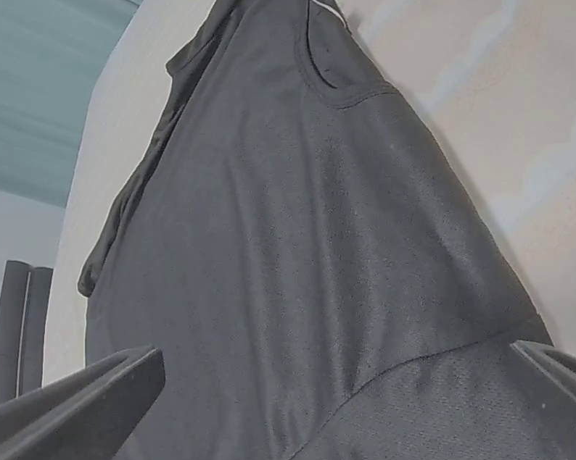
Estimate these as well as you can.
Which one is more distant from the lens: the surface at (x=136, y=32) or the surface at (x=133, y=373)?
surface at (x=136, y=32)

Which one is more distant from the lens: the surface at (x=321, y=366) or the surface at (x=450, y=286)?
surface at (x=321, y=366)

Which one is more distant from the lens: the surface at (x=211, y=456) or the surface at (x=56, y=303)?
surface at (x=56, y=303)

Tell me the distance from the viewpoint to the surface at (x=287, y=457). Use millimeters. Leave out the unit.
200

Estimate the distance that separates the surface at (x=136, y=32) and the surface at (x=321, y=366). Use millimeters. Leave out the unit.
1151

